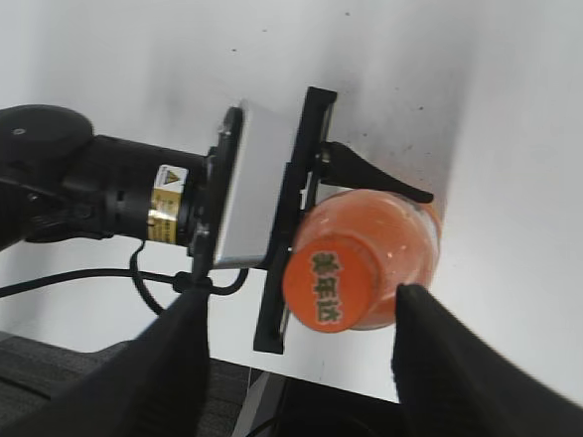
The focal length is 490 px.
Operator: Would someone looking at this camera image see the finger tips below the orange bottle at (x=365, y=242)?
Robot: yes
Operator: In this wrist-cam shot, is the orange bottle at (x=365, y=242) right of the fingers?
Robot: yes
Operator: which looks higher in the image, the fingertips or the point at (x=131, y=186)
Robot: the point at (x=131, y=186)
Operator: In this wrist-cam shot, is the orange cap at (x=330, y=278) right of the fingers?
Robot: yes
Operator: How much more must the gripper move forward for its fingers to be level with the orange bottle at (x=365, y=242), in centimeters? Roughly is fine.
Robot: 7
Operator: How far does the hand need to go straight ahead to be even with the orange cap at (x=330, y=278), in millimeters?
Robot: 53
